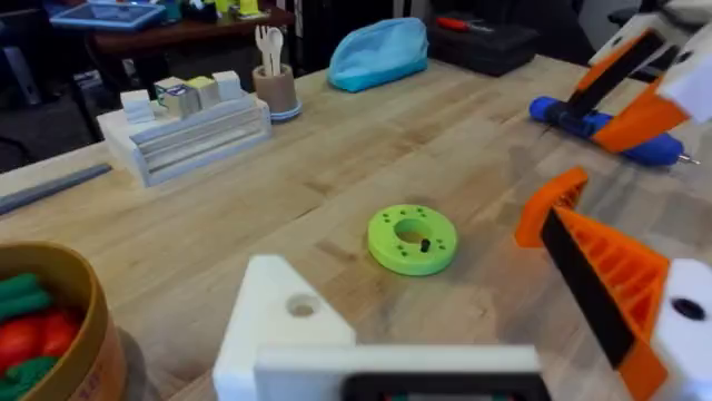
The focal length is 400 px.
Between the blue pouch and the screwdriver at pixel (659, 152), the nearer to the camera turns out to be the screwdriver.
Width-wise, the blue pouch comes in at 9.9 cm.
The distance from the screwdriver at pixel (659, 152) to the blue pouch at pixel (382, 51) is 44.7 cm.
